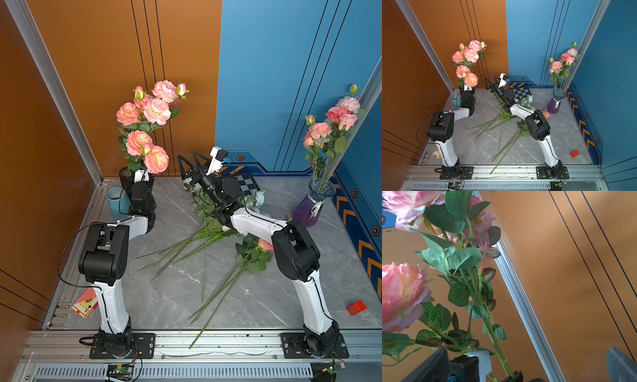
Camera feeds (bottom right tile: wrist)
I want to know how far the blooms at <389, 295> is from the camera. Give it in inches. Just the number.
6.7
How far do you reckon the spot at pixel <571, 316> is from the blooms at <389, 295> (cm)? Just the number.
43.9
